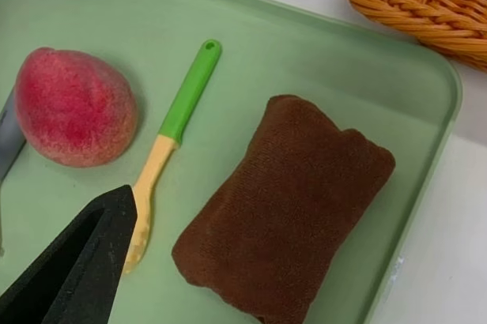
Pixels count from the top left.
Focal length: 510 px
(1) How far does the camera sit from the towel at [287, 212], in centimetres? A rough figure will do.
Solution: Around 27 centimetres.
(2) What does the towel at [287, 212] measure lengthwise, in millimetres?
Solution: 110 millimetres or so.
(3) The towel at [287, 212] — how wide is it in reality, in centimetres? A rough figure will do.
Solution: Approximately 7 centimetres.
